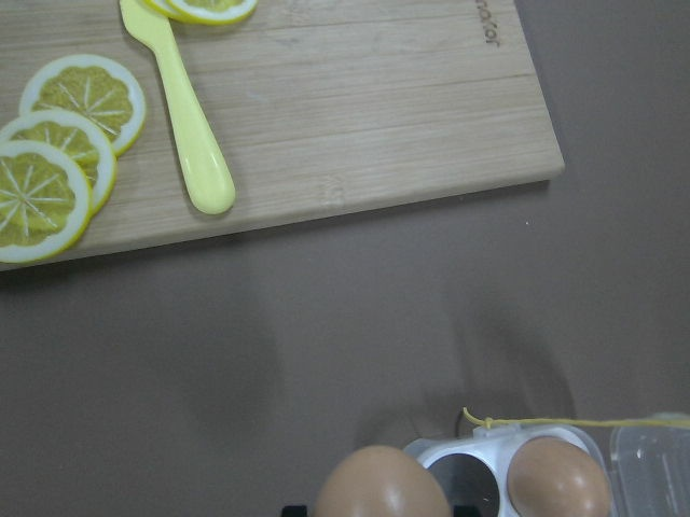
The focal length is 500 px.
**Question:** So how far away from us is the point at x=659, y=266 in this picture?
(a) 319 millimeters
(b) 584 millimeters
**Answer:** (a) 319 millimeters

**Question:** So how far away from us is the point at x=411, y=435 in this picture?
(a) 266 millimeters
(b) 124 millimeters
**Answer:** (a) 266 millimeters

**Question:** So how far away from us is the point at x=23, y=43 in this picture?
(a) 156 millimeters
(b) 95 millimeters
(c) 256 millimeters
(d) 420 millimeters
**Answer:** (c) 256 millimeters

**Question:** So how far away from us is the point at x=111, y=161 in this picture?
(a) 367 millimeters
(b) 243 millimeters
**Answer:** (b) 243 millimeters

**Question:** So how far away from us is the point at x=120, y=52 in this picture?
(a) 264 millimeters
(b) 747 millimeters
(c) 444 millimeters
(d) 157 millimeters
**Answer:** (a) 264 millimeters

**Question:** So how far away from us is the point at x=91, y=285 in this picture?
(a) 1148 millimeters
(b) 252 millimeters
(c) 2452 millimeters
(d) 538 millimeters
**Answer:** (b) 252 millimeters

